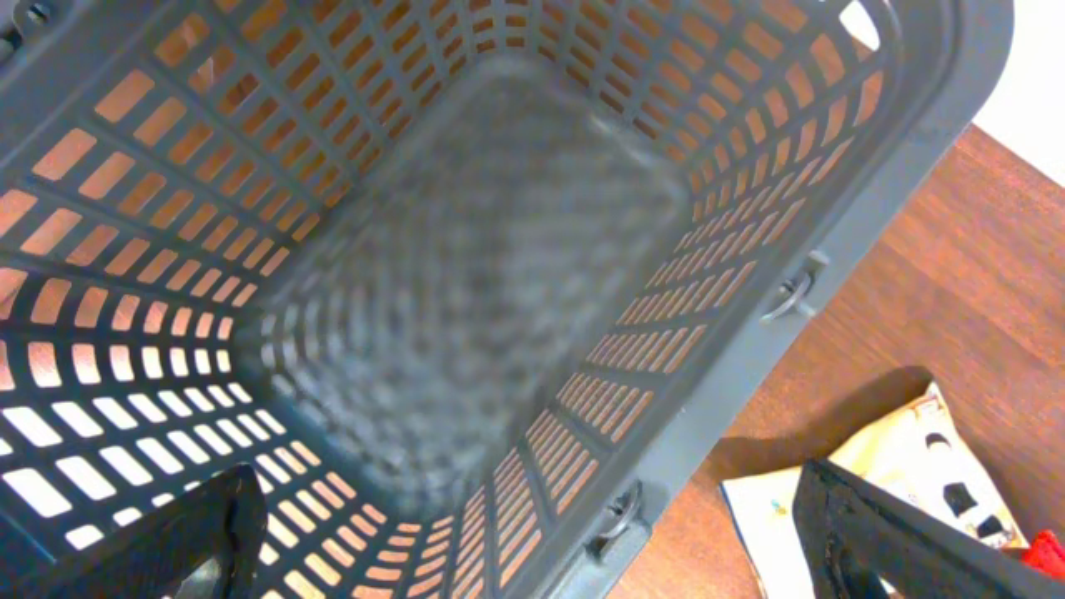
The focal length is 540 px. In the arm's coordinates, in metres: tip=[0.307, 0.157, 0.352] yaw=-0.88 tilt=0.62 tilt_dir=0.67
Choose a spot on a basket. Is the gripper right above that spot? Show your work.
Basket: at (430, 243)
Spot straight below the gripper: (523, 413)
Gap right in the image ≈ -0.079 m
Gap up in the image ≈ 0.138 m
Image right, in the arm's axes = (cos(yaw), sin(yaw)) = (cos(-0.88), sin(-0.88)) = (0.637, -0.771)
Image up, in the arm's axes = (-sin(yaw), cos(yaw)) = (0.771, 0.637)
Move = gap right × image right + gap up × image up = -0.079 × (0.637, -0.771) + 0.138 × (0.771, 0.637) = (0.056, 0.149) m
Goal = tip + move = (0.307, 0.157) + (0.056, 0.149) = (0.363, 0.306) m
Length of the move = √(0.056² + 0.149²) = 0.159 m
Lined up (within 0.02 m)? 0.159 ≥ 0.02, so no
